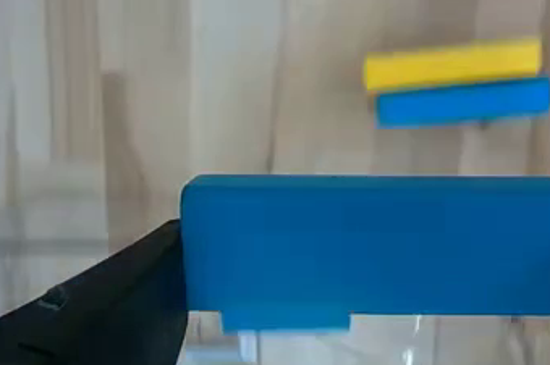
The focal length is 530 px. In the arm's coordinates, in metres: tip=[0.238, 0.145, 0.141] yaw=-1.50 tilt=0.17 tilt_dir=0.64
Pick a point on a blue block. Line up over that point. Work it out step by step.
Blue block: pixel (385, 246)
Where the gripper would land: (390, 246)
Error right in the image ≈ -0.002 m
Error up in the image ≈ 0.005 m
Image right, in the arm's axes = (cos(yaw), sin(yaw)) = (cos(-1.50), sin(-1.50)) = (0.071, -0.997)
Image up, in the arm's axes = (-sin(yaw), cos(yaw)) = (0.997, 0.071)
Move = error right × image right + error up × image up = -0.002 × (0.071, -0.997) + 0.005 × (0.997, 0.071) = (0.005, 0.002) m
Target = tip + move = (0.238, 0.145) + (0.005, 0.002) = (0.243, 0.147) m
Length of the move = √(0.005² + 0.002²) = 0.005 m
Lined up before moving (within 0.02 m)? 0.005 < 0.02, so yes
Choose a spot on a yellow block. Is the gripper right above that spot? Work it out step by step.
Yellow block: pixel (453, 63)
Where the gripper would land: (390, 246)
Error right in the image ≈ 0.026 m
Error up in the image ≈ 0.032 m
Image right, in the arm's axes = (cos(yaw), sin(yaw)) = (cos(-1.50), sin(-1.50)) = (0.071, -0.997)
Image up, in the arm's axes = (-sin(yaw), cos(yaw)) = (0.997, 0.071)
Move = error right × image right + error up × image up = 0.026 × (0.071, -0.997) + 0.032 × (0.997, 0.071) = (0.034, -0.024) m
Target = tip + move = (0.238, 0.145) + (0.034, -0.024) = (0.272, 0.121) m
Length of the move = √(0.034² + (-0.024)²) = 0.042 m
Lined up (within 0.02 m)? 0.042 ≥ 0.02, so no
